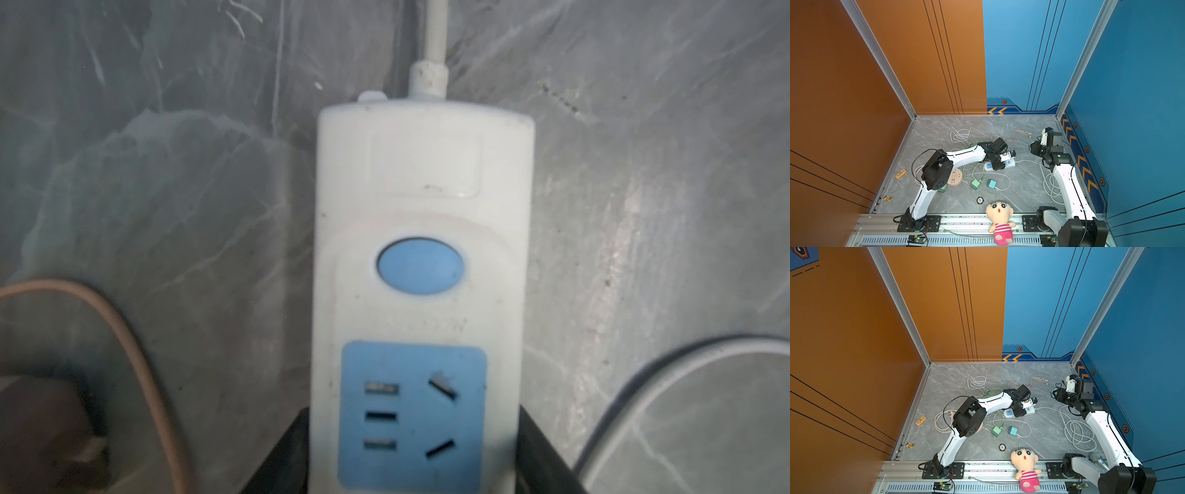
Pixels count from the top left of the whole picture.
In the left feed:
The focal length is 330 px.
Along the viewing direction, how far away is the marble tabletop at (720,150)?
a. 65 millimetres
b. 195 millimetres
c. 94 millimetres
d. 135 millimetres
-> c. 94 millimetres
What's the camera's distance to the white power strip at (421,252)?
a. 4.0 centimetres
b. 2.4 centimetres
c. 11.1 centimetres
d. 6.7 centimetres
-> d. 6.7 centimetres
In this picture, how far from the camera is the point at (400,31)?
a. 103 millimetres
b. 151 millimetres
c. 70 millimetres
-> a. 103 millimetres
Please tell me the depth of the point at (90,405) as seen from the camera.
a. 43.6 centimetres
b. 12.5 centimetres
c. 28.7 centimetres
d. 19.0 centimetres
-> b. 12.5 centimetres
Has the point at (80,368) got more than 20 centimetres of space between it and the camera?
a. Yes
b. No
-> b. No
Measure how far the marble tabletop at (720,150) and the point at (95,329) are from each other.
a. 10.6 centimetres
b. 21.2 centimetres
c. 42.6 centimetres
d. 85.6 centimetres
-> b. 21.2 centimetres
